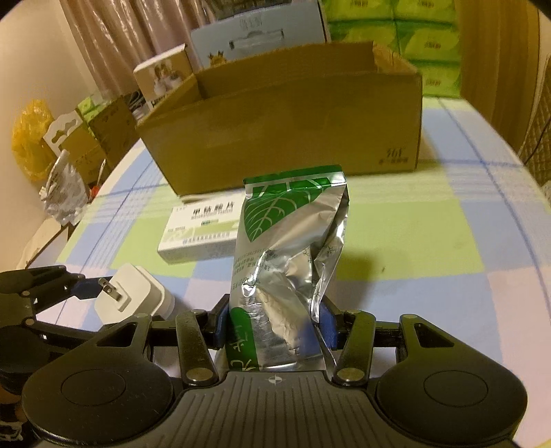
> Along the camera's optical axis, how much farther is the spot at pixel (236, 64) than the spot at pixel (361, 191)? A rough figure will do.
91 mm.
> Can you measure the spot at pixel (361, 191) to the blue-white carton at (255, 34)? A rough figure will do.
398 mm.
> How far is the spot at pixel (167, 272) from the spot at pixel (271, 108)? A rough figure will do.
217 mm.
